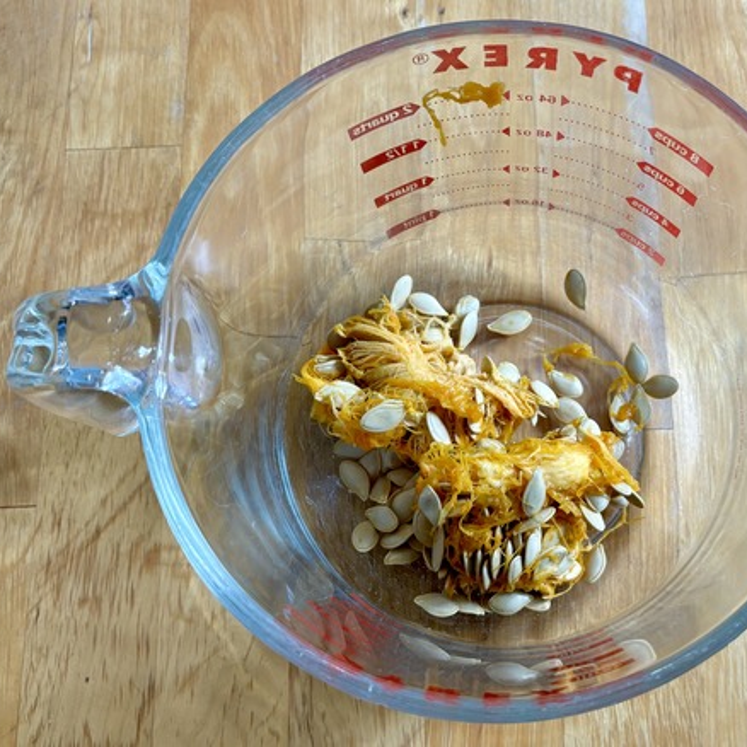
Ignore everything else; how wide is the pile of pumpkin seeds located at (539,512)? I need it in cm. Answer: Close to 11.0 centimetres.
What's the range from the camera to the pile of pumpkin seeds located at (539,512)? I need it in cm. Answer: The depth is 47.2 centimetres.
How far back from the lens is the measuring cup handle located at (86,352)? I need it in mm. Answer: It's about 419 millimetres away.
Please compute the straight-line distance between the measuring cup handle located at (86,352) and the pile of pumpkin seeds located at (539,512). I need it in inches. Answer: Roughly 5.9 inches.
